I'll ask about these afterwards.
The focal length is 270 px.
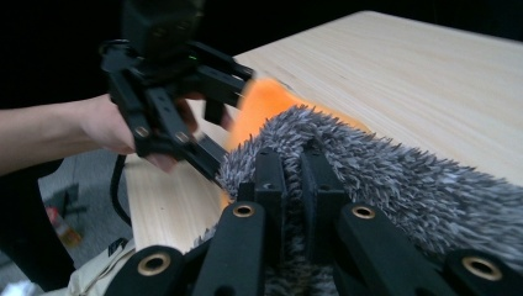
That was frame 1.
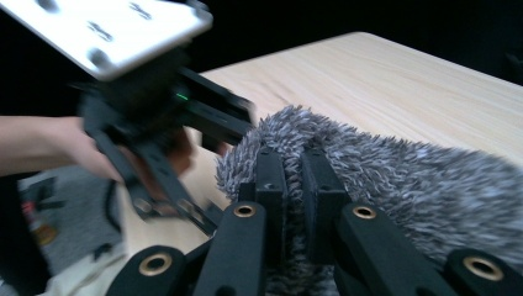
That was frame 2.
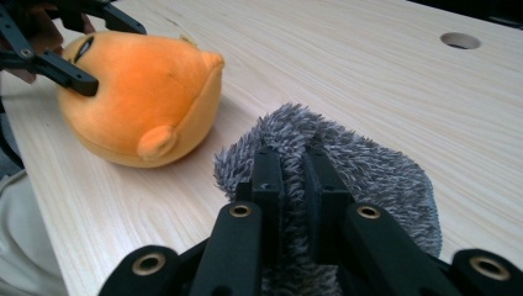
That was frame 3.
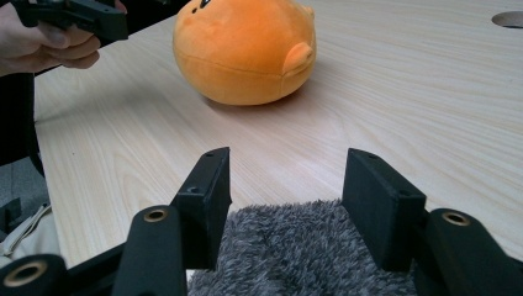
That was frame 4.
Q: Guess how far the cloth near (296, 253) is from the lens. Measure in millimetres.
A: 147 millimetres, roughly.
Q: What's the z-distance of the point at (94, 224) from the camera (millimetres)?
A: Depth: 221 millimetres.
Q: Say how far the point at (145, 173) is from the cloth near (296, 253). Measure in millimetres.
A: That's roughly 169 millimetres.
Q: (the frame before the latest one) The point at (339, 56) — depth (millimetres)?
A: I'd say 359 millimetres.
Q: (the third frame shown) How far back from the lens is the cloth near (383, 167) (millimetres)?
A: Roughly 116 millimetres from the viewpoint.
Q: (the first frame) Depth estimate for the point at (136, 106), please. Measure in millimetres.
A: I'd say 160 millimetres.
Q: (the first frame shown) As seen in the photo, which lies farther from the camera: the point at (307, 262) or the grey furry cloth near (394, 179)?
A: That would be the grey furry cloth near (394, 179).
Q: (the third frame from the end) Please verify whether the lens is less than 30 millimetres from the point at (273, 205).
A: No.
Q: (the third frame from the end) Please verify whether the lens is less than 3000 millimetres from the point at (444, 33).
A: Yes.
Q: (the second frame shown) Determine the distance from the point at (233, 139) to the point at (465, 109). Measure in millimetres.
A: Somewhere around 377 millimetres.
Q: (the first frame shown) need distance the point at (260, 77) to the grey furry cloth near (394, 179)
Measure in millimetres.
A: Around 392 millimetres.
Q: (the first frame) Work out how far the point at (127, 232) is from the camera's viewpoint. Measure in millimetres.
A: Close to 1121 millimetres.
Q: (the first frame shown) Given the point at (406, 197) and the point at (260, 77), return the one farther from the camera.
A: I think the point at (260, 77).
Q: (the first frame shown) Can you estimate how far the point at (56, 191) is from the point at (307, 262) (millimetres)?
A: Roughly 1701 millimetres in a straight line.
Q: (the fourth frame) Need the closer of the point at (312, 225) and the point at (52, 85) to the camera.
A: The point at (312, 225) is nearer.
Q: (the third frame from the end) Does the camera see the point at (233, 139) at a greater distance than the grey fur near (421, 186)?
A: Yes.
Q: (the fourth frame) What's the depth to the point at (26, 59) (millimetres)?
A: Its depth is about 275 millimetres.
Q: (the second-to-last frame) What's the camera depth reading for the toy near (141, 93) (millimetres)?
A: Roughly 200 millimetres.
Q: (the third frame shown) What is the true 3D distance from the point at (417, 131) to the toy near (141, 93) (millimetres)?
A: approx 251 millimetres
